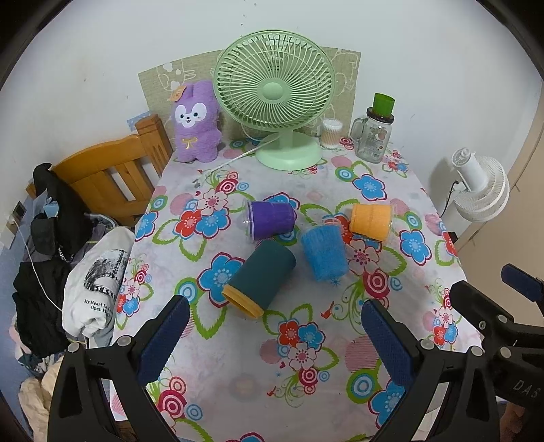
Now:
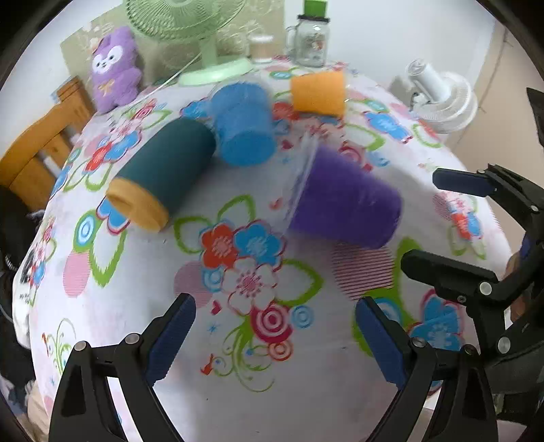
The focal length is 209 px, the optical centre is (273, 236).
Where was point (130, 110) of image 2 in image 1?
[212, 175]
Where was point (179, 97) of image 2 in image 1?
[259, 181]
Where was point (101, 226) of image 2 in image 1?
[203, 295]
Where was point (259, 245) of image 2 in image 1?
[310, 336]
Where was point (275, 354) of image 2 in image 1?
[306, 391]
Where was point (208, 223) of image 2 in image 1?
[284, 318]
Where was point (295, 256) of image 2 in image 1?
[328, 345]
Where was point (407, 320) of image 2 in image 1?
[377, 387]
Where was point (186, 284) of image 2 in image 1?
[267, 350]
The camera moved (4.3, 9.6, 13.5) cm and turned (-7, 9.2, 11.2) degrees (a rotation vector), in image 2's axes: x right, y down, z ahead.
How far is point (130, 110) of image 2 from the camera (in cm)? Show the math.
Same point in image 1: (212, 175)
Lens distortion: too large to triangulate
Estimated depth ≈ 29.9 cm
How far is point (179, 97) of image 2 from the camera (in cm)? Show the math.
Same point in image 1: (259, 181)
Lens distortion: too large to triangulate
Estimated depth ≈ 29.7 cm
